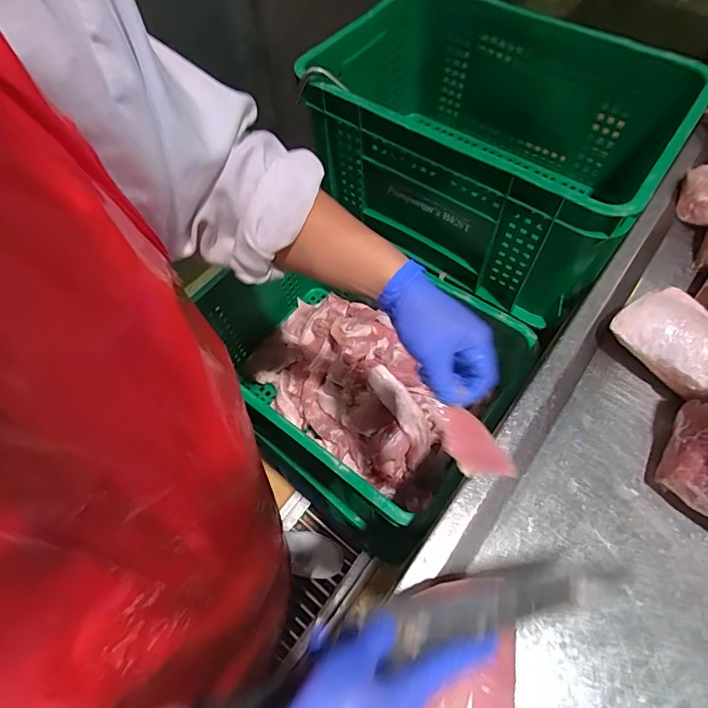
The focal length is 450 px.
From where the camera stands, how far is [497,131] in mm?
880

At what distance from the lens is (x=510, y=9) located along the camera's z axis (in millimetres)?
693

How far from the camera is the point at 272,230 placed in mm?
388

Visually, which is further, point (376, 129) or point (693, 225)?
point (693, 225)

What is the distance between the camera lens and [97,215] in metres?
0.21

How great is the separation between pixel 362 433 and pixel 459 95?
27.38 inches

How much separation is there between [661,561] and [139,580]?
515 millimetres

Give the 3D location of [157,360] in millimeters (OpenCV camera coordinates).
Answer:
(-112, 3, 263)

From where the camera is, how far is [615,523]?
0.51 metres

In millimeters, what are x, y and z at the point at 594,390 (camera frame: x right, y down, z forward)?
(313, 47, 586)

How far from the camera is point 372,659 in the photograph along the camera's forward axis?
0.32m

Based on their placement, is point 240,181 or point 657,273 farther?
point 657,273

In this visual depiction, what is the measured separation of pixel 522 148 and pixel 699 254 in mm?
380

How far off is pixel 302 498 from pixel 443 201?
3.357ft

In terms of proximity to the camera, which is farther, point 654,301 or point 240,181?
point 654,301

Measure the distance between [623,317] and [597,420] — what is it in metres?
0.13

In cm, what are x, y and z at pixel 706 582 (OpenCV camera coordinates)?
(37.4, 24.1, 48.8)

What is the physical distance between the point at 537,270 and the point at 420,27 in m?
0.54

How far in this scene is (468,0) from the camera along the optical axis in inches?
28.56

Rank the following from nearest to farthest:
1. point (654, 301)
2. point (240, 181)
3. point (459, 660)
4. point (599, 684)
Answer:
point (459, 660)
point (240, 181)
point (599, 684)
point (654, 301)

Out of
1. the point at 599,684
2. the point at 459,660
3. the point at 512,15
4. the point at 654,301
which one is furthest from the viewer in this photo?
the point at 512,15

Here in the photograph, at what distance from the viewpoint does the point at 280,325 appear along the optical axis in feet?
3.33

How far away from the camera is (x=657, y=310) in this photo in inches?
21.58
